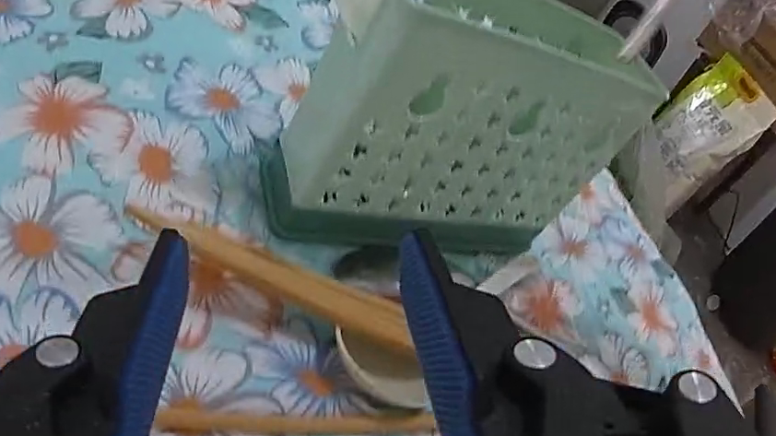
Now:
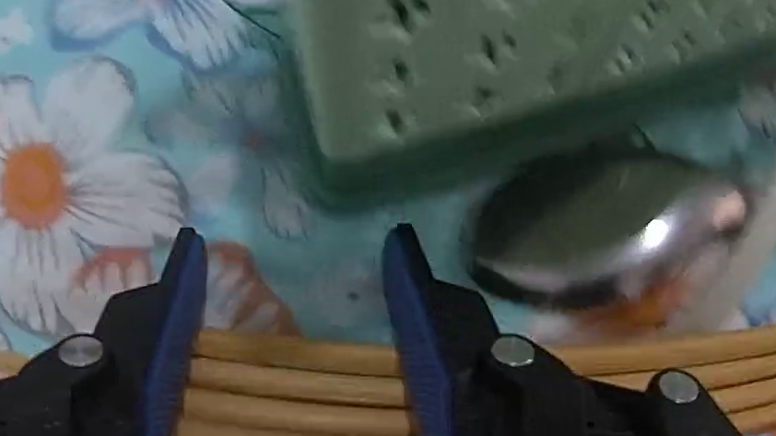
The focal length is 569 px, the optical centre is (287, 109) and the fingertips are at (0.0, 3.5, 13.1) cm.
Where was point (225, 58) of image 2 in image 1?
[243, 153]
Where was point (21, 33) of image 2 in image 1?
[146, 93]
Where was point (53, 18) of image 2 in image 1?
[167, 96]
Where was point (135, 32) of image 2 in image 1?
[209, 122]
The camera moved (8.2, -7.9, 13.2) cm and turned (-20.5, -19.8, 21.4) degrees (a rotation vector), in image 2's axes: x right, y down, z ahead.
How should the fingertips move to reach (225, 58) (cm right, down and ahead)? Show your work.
Match in image 1: (243, 153)
Lens distortion: small
Without the rotation = (243, 153) rotated by (20.5, 19.8, -21.4) degrees = (423, -79)
Parallax in x = 423 − 225 = 198 px
Pixels from centre = 423 − 287 = 136 px
Depth = (focal length × move right − pixels from centre × move ahead) / parallax = (569 × 8.2 − 136 × 13.2) / 198 = (4665.8 − 1795.2) / 198 = 2870.6 / 198 = 14.5 cm
Right of the camera = (x − centre x) × depth / focal length = (225 − 287) × 14.5 / 569 = -1.6 cm
Down from the camera = (y − centre y) × depth / focal length = (58 − 109) × 14.5 / 569 = -1.3 cm
Offset = (right, down, depth) − fingertips = (-1.6, -1.3, 14.5) − (0.0, 3.5, 13.1) = (-1.6, -4.8, 1.4) cm
If I closed now, would that point be between the fingertips? no
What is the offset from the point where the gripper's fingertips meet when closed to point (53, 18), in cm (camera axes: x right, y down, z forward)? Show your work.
Match in image 1: (167, 96)
Lens distortion: large, but it mostly cancels out here
Without the rotation = (167, 96) rotated by (20.5, 19.8, -21.4) degrees = (326, -103)
Parallax in x = 326 − 53 = 273 px
Pixels from centre = 326 − 287 = 39 px
Depth = (focal length × move right − pixels from centre × move ahead) / parallax = (569 × 8.2 − 39 × 13.2) / 273 = (4665.8 − 514.8) / 273 = 4151 / 273 = 15.2 cm
Right of the camera ≈ -6.7 cm
Down from the camera ≈ -2.6 cm
Offset = (right, down, depth) − fingertips = (-6.7, -2.6, 15.2) − (0.0, 3.5, 13.1) = (-6.7, -6.1, 2.1) cm
If I closed now, would that point be between the fingertips? no
